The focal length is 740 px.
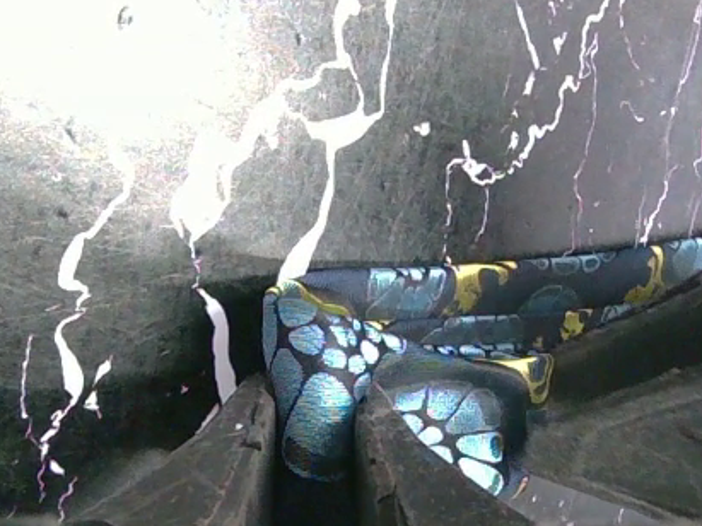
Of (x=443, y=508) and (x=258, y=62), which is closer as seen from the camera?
(x=443, y=508)

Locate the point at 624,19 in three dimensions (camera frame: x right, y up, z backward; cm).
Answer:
(7.7, 6.8, -21.5)

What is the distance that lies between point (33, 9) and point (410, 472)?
0.094m

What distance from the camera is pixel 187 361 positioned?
147 mm

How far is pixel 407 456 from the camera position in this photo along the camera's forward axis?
0.100 metres

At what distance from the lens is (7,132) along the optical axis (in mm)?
120

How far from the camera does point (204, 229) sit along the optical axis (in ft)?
0.475

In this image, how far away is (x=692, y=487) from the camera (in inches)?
6.25

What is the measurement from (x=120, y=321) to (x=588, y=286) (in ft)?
0.453

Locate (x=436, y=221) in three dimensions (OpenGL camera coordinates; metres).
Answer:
(0.021, 0.010, -0.183)

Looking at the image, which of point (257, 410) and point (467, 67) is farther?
point (467, 67)

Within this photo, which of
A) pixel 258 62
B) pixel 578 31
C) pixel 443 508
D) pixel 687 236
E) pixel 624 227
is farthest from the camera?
pixel 687 236

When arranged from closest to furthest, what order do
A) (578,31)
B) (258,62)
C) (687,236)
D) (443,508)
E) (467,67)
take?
(443,508) < (258,62) < (467,67) < (578,31) < (687,236)

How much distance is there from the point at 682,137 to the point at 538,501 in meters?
0.126

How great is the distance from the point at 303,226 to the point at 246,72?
3.4 centimetres

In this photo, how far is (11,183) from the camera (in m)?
0.122

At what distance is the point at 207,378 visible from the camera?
0.151 m

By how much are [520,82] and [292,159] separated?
71mm

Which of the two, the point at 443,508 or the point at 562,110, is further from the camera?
the point at 562,110

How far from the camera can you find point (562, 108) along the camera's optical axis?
0.672 feet

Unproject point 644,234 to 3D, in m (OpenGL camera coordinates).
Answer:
(0.094, 0.009, -0.241)

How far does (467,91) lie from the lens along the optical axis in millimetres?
182
